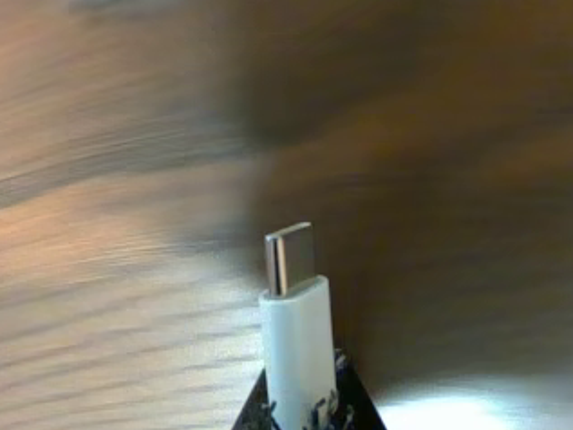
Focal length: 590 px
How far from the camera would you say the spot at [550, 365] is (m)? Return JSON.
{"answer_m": 0.085}
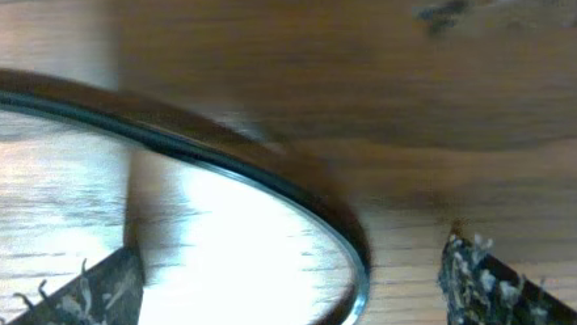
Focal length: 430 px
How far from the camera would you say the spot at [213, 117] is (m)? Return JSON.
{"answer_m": 0.081}
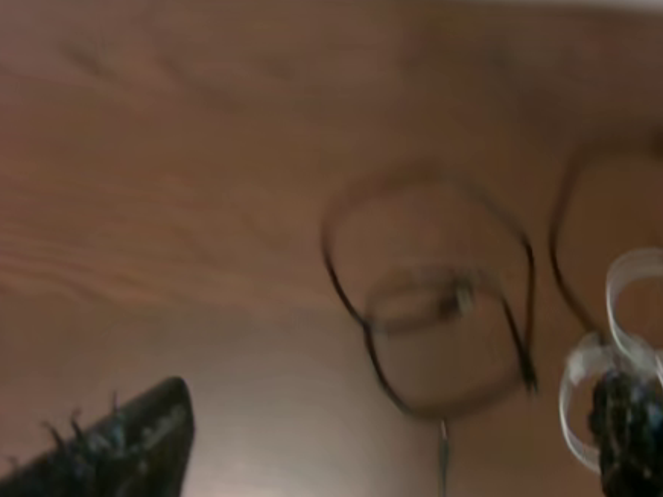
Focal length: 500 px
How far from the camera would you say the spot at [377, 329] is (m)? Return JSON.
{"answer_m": 0.460}
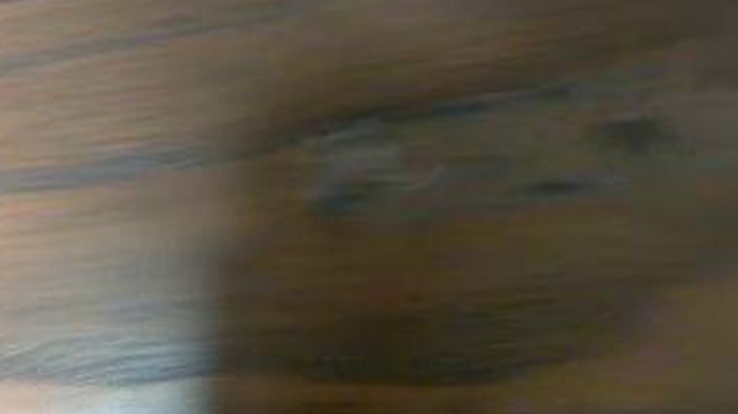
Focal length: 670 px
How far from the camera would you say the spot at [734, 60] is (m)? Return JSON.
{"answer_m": 0.092}
